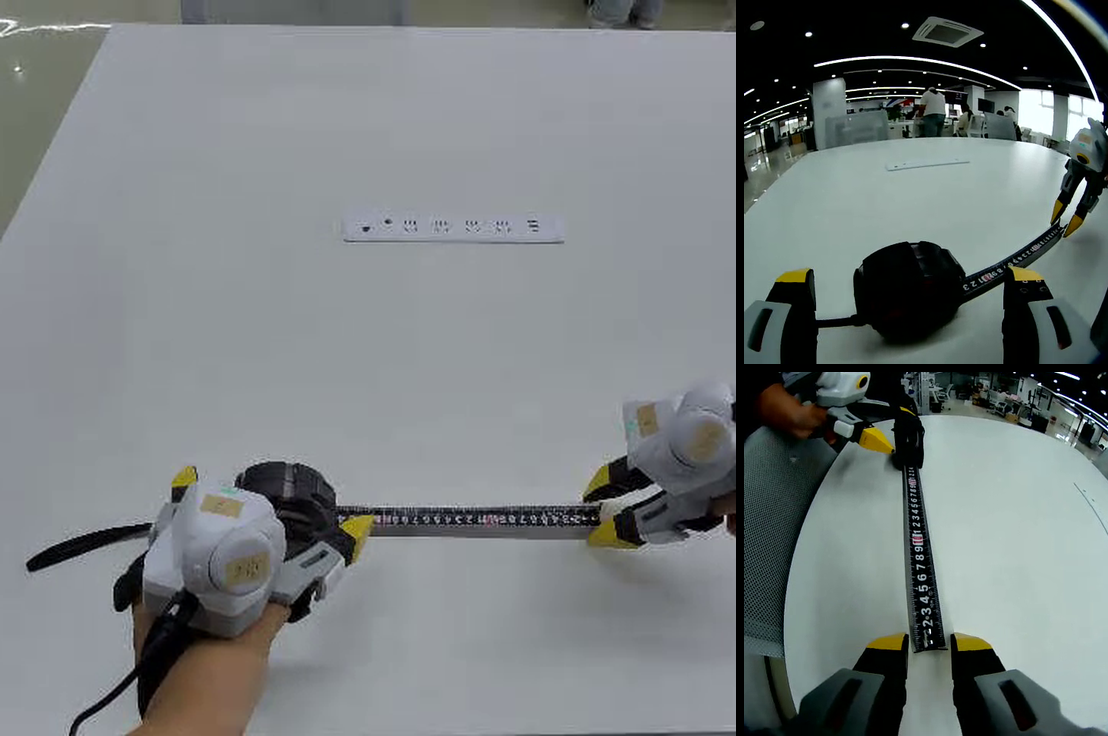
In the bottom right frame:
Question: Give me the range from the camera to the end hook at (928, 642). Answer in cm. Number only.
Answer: 11.4

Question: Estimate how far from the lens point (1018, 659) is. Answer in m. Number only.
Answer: 0.112

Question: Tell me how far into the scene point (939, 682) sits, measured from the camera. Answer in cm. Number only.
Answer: 10.8

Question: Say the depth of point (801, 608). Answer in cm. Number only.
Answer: 13.7

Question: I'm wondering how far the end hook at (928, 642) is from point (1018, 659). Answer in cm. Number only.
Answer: 9.3

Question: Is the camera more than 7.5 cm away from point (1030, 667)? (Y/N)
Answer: Y

